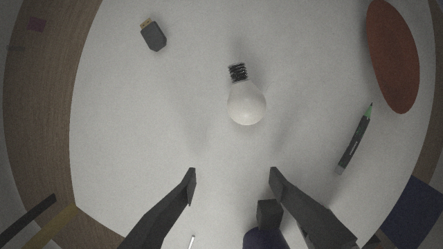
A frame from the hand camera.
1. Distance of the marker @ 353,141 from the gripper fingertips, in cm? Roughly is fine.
16
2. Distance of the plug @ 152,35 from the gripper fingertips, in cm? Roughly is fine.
17
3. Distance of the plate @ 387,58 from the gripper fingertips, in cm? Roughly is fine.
28
